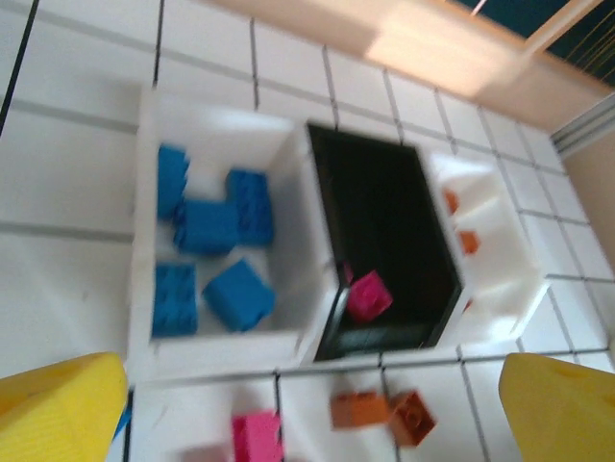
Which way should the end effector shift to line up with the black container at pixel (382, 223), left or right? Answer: Looks like right.
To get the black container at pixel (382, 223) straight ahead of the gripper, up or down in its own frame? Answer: Move down.
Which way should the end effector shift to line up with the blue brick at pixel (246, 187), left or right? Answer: Looks like left.
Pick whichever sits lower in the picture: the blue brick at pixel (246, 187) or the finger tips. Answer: In the picture, the finger tips appear lower than the blue brick at pixel (246, 187).
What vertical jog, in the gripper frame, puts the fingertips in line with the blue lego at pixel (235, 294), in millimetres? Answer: Move the gripper 81 millimetres down.
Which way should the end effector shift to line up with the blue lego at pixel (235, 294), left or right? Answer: Looks like left.
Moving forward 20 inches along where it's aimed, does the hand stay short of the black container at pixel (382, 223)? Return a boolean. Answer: False
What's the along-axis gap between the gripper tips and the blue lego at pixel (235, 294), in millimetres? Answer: Something like 146 millimetres.
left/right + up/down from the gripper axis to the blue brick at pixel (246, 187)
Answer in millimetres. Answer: Shift 52 millimetres left and 34 millimetres down.
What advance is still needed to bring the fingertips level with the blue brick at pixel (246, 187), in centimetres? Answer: About 23.2 centimetres.
